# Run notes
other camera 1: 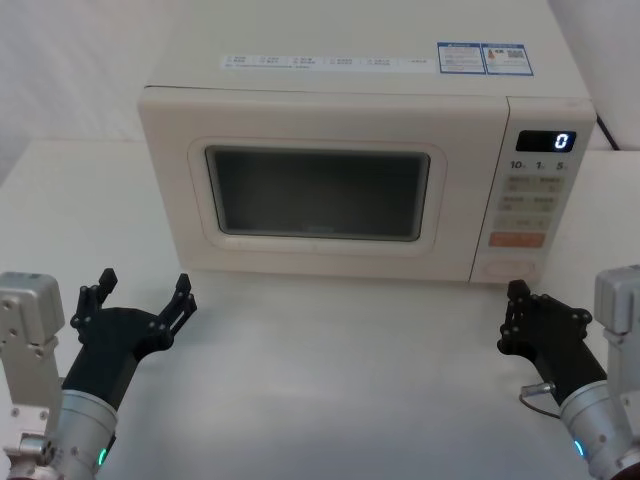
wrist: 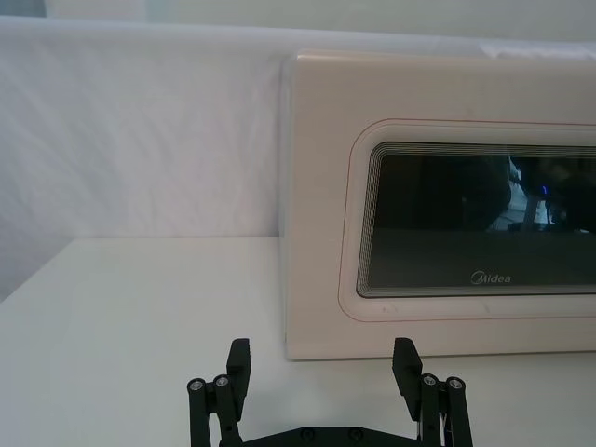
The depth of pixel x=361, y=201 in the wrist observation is 258 mm.
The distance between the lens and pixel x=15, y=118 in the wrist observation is 476 mm.
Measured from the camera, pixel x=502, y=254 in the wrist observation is 291 mm away.
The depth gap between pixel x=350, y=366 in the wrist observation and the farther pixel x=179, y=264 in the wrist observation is 157 mm.
